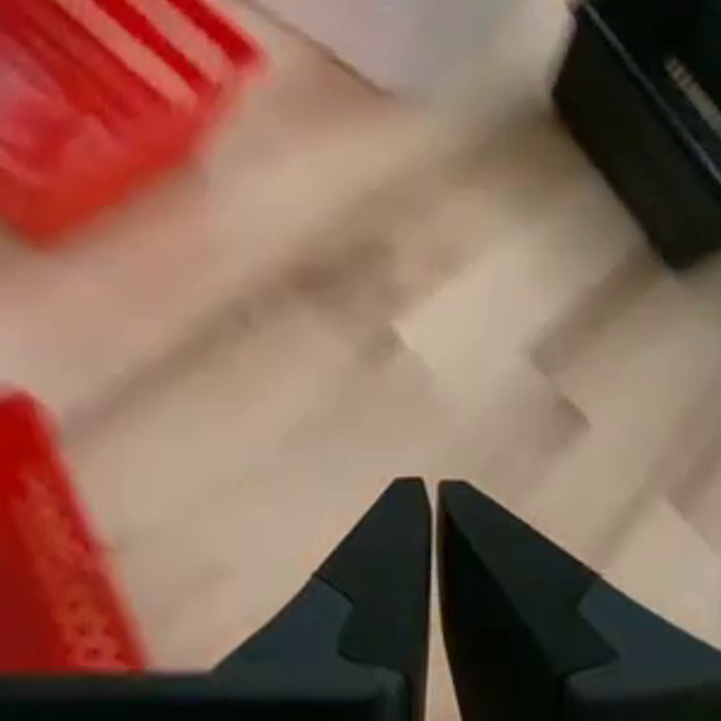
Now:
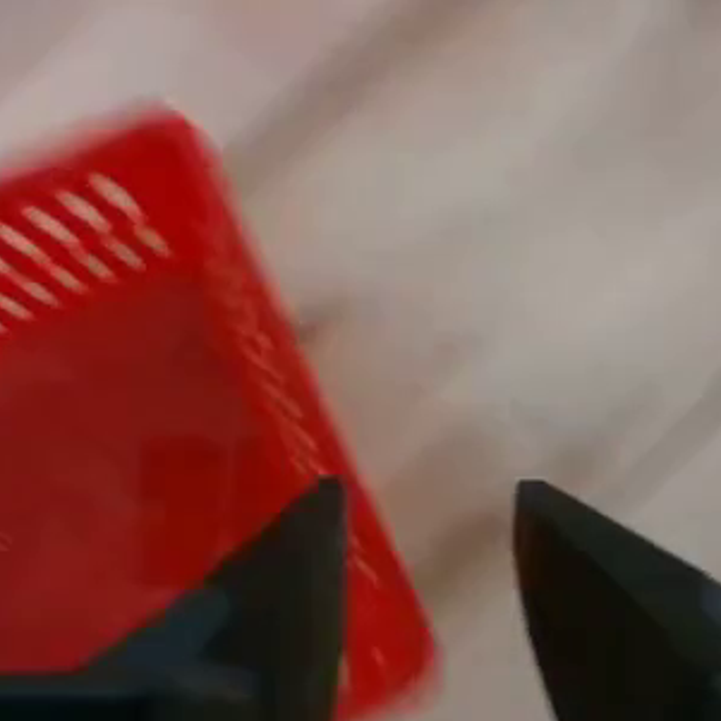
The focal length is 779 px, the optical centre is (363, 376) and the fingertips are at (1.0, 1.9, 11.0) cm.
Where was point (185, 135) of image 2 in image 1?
[30, 405]
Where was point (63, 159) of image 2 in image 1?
out of view
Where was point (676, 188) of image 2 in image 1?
[358, 468]
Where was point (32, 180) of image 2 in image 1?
out of view
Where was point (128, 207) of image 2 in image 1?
out of view
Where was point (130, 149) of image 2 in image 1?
out of view
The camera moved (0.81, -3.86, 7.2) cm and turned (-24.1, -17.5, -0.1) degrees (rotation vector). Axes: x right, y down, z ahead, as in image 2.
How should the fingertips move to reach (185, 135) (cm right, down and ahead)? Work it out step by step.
Match in image 1: (30, 405)
Lens distortion: small
Without the rotation = (30, 405) rotated by (24.1, 17.5, 0.1) degrees = (275, 70)
Parallax in x = 275 − 185 = 90 px
Pixels from centre = 275 − 363 = -88 px
Depth = (focal length × move right − pixels from centre × move ahead) / parallax = (779 × 0.81 − (-88) × 7.2) / 90 = (630.99 − (-633.6)) / 90 = 1264.59 / 90 = 14.1 cm
Right of the camera = (x − centre x) × depth / focal length = (185 − 363) × 14.1 / 779 = -3.2 cm
Down from the camera = (y − centre y) × depth / focal length = (135 − 376) × 14.1 / 779 = -4.4 cm
From the fingertips = (right, down, depth) − fingertips = (-3.2, -4.4, 14.1) − (1.0, 1.9, 11.0) = (-4.2, -6.3, 3.1) cm
Would the fingertips close on that exact spot? no
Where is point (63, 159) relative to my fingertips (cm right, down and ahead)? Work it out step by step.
Match in image 1: out of view, so can't triangulate
Depth by eye ≈ 13.8 cm
Right of the camera = (x − centre x) × depth / focal length = (63 − 363) × 13.8 / 779 = -5.3 cm
Down from the camera = (y − centre y) × depth / focal length = (159 − 376) × 13.8 / 779 = -3.8 cm
From the fingertips = (right, down, depth) − fingertips = (-5.3, -3.8, 13.8) − (1.0, 1.9, 11.0) = (-6.3, -5.7, 2.8) cm
Would the fingertips close on that exact spot? no
